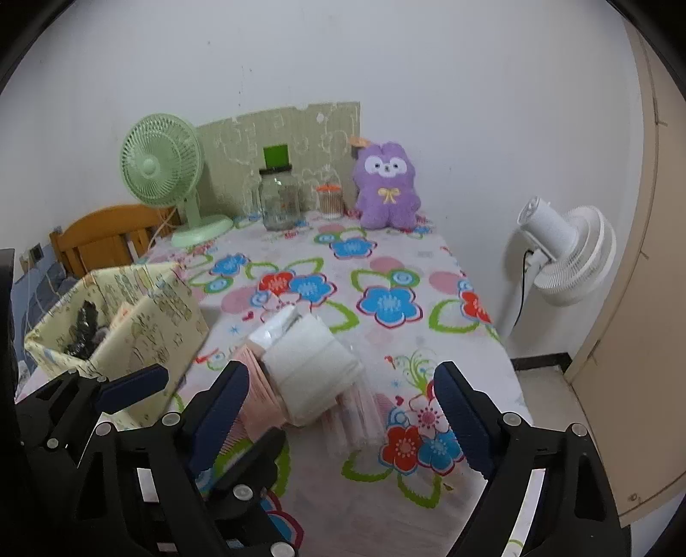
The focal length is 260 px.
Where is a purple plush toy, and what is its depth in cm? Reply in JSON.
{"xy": [386, 188], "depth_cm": 50.7}
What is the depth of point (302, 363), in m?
0.21
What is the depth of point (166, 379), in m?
0.14
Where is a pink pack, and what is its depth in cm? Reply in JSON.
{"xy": [257, 398], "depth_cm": 19.4}
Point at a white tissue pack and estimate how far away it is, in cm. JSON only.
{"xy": [312, 368], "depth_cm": 20.2}
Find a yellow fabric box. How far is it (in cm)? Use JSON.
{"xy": [150, 325], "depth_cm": 18.8}
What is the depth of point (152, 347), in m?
0.19
